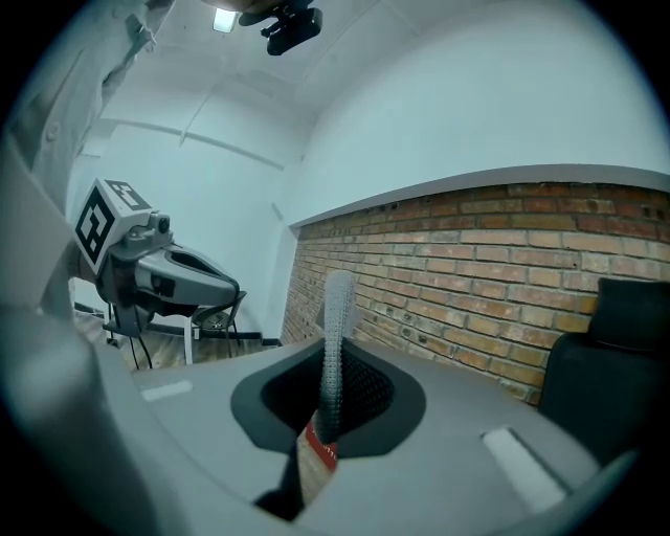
the surface at <243, 197> camera depth (centimetres): 152.6
true distance the surface at <443, 342> to the surface at <351, 295> (centimetres): 59.4
depth at the surface at <238, 179> (centimetres): 147.3
Euclidean the surface at <464, 335>–the surface at <243, 197> (centimetres): 205.8
camera-nearest of the surface at <235, 166> and the surface at <464, 335>: surface at <464, 335>
deeper of the surface at <470, 359> and the surface at <443, 342>: surface at <443, 342>
the surface at <351, 295> depth from viewpoint (centimetres): 10.8
